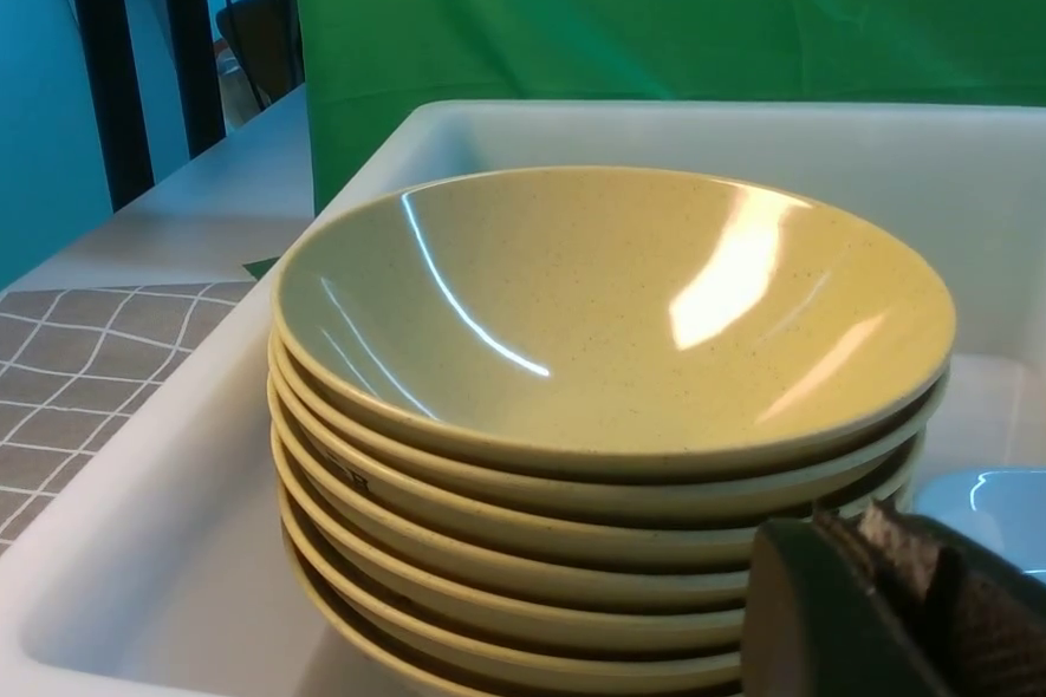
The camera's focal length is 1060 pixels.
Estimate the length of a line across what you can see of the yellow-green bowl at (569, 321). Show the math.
True size ≈ 21.5 cm
Edge pixels: (275, 311), (953, 337)
Size in the image = √((953 − 275)² + (337 − 311)²) = 678 px
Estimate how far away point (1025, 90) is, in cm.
62.6
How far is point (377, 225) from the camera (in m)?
0.440
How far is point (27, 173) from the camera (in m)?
2.243
